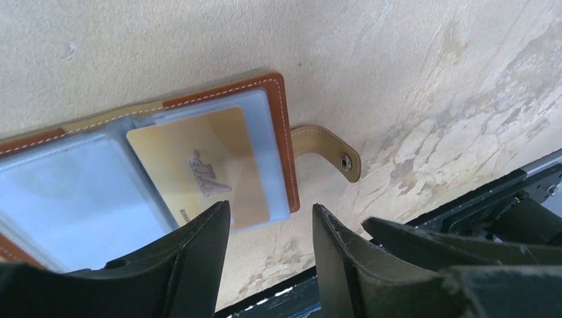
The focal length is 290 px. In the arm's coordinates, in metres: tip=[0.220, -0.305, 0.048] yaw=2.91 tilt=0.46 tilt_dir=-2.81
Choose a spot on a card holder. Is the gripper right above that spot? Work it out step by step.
Card holder: at (85, 208)
Spot straight below the gripper: (255, 181)
Error right in the image ≈ -0.086 m
Error up in the image ≈ 0.006 m, ignoring height (the point only appears below the landing spot because of the viewpoint)
Image right, in the arm's axes = (cos(yaw), sin(yaw)) = (cos(2.91), sin(2.91)) = (-0.973, 0.230)
Image up, in the arm's axes = (-sin(yaw), cos(yaw)) = (-0.230, -0.973)
Move = error right * image right + error up * image up = -0.086 * (-0.973, 0.230) + 0.006 * (-0.230, -0.973) = (0.082, -0.026) m
Goal = tip + move = (0.220, -0.305) + (0.082, -0.026) = (0.302, -0.331) m
Length of the move = sqrt(0.082^2 + (-0.026)^2) = 0.086 m
Lined up (within 0.02 m)? 0.086 >= 0.02, so no
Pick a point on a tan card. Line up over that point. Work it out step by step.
Tan card: at (193, 152)
Spot straight below the gripper: (255, 181)
Error right in the image ≈ -0.031 m
Error up in the image ≈ 0.027 m
Image right, in the arm's axes = (cos(yaw), sin(yaw)) = (cos(2.91), sin(2.91)) = (-0.973, 0.230)
Image up, in the arm's axes = (-sin(yaw), cos(yaw)) = (-0.230, -0.973)
Move = error right * image right + error up * image up = -0.031 * (-0.973, 0.230) + 0.027 * (-0.230, -0.973) = (0.024, -0.033) m
Goal = tip + move = (0.220, -0.305) + (0.024, -0.033) = (0.244, -0.338) m
Length of the move = sqrt(0.024^2 + (-0.033)^2) = 0.041 m
Already lined up (within 0.02 m)? 0.041 >= 0.02, so no
